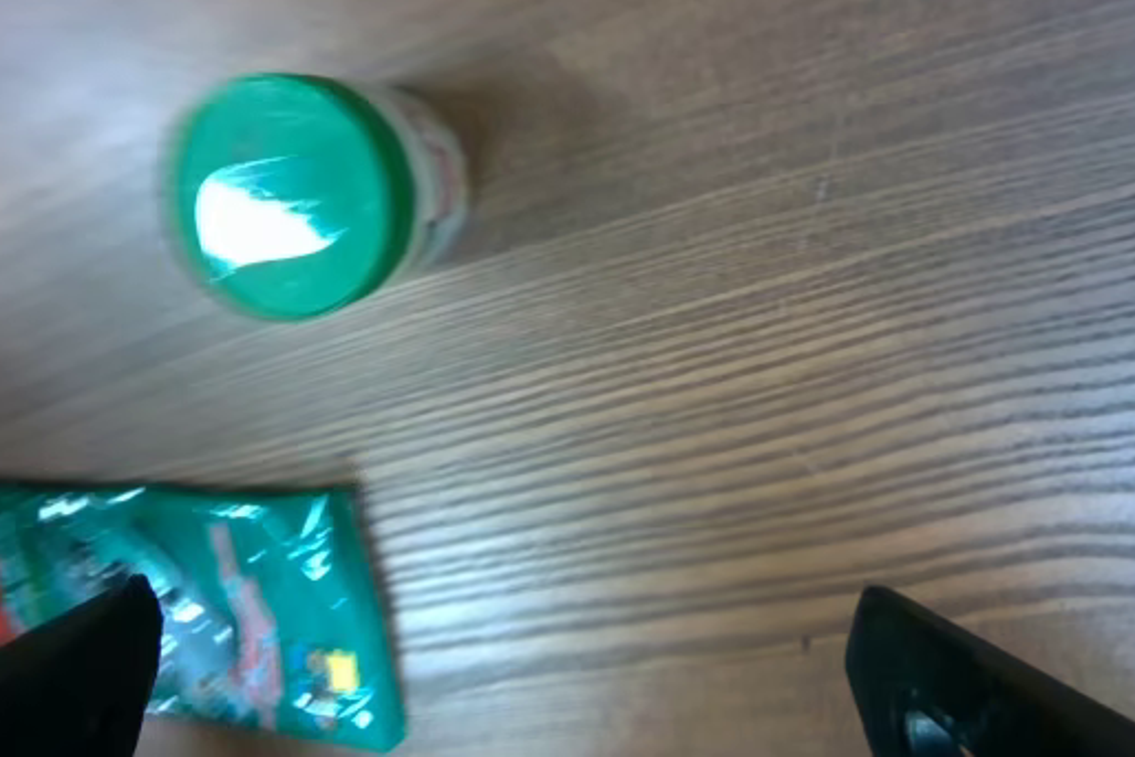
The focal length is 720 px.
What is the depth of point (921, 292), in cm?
24.0
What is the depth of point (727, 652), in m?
0.30
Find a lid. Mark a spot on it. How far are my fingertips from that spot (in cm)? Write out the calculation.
Where the fingertips would meet: pixel (502, 620), depth ≈ 9.5 cm
Lid: pixel (296, 201), depth ≈ 19.1 cm
Ahead = object depth - fingertip depth = 19.1 - 9.5 = 9.6 cm
Right of the fingertips ≈ -5.5 cm
Down from the fingertips ≈ -7.6 cm
Straight-line distance = √(ahead² + right² + down²) = √(9.6² + (-5.5)² + (-7.6)²) = 13.4 cm
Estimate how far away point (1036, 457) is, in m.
0.25
